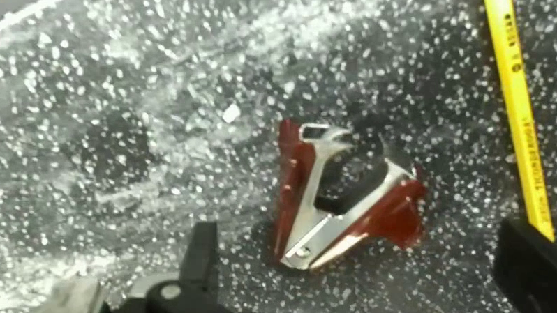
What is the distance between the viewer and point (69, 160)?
0.172 meters

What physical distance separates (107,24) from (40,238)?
8.1cm

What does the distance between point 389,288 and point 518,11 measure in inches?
4.35

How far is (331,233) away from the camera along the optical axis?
0.181 m

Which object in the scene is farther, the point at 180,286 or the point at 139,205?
the point at 139,205

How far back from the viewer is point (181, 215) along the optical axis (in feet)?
0.603

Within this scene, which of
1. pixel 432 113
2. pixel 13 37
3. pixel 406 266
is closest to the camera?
pixel 13 37

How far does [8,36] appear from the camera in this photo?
15.7cm

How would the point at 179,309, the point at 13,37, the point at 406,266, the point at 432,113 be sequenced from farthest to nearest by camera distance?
the point at 406,266, the point at 432,113, the point at 13,37, the point at 179,309

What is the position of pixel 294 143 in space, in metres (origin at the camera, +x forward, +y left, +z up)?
(0.175, -0.006, 0.004)

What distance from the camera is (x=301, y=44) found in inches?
6.53

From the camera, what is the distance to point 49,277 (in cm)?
18.7

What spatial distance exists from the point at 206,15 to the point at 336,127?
0.056 meters

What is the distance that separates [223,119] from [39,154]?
0.205ft

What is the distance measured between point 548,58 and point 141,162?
142mm

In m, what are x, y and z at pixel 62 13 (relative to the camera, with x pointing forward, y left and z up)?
(0.156, 0.065, 0.043)

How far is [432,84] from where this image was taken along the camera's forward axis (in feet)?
0.575

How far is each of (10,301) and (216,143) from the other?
10.0 centimetres

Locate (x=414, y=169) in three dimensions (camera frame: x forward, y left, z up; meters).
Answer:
(0.184, -0.048, -0.005)

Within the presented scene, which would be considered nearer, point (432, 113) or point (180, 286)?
point (180, 286)

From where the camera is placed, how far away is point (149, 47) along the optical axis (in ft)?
0.531

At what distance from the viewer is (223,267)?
0.193 metres

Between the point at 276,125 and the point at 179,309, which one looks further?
the point at 276,125
